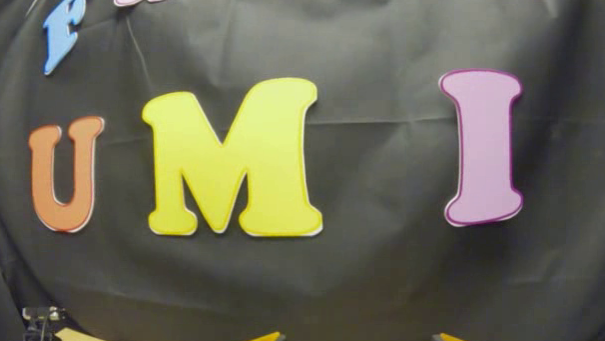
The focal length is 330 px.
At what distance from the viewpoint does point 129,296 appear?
591 millimetres

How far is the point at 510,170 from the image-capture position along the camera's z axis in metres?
0.494

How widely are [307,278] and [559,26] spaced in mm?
827

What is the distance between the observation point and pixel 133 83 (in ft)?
2.042

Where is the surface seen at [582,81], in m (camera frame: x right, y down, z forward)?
(0.585, -0.243, 0.465)

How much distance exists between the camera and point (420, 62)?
1.806ft

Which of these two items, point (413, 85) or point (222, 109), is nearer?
point (413, 85)

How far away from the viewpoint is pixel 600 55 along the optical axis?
0.447 m

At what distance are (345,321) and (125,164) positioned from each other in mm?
578

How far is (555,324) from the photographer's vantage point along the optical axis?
45.2 cm

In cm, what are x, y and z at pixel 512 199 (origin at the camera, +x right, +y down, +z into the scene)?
(38.2, 5.5, 49.1)

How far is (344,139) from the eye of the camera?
556 mm

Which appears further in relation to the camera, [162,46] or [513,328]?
[162,46]

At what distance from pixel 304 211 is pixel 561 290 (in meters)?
0.572

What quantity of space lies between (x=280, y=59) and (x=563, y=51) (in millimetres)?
611

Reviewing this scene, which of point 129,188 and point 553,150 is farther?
point 129,188

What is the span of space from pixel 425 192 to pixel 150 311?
0.641 m

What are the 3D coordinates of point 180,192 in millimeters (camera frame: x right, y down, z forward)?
(-241, 44, 593)

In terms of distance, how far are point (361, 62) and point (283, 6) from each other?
0.237 meters

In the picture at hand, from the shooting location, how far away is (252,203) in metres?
0.569

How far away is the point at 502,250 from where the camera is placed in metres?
0.494
